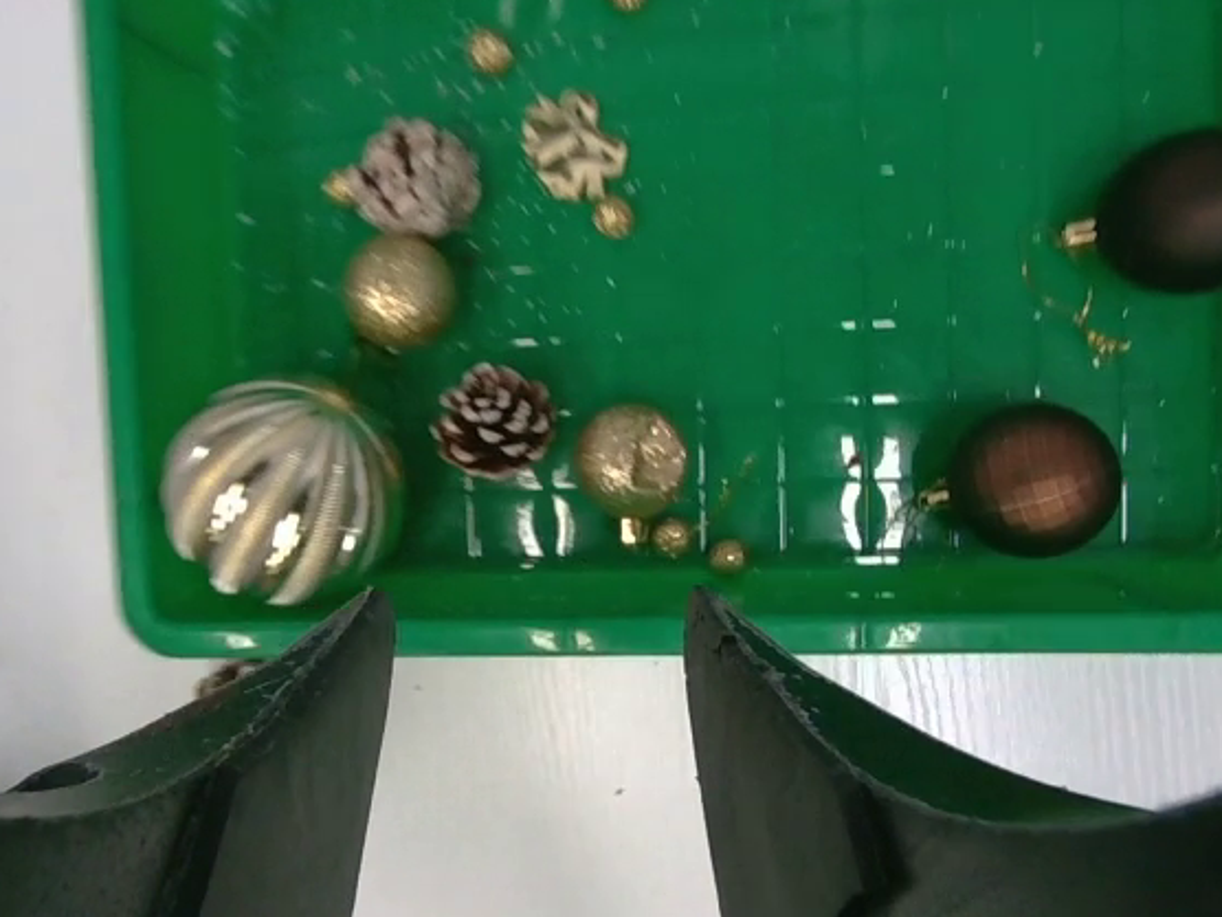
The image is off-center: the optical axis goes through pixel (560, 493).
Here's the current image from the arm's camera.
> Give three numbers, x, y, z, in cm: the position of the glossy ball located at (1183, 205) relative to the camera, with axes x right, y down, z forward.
(17.5, -8.1, 23.9)
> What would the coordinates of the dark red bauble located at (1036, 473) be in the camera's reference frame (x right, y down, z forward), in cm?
(13.8, -0.6, 24.7)
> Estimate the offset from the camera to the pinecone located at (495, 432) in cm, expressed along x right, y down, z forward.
(-2.0, -1.9, 27.3)
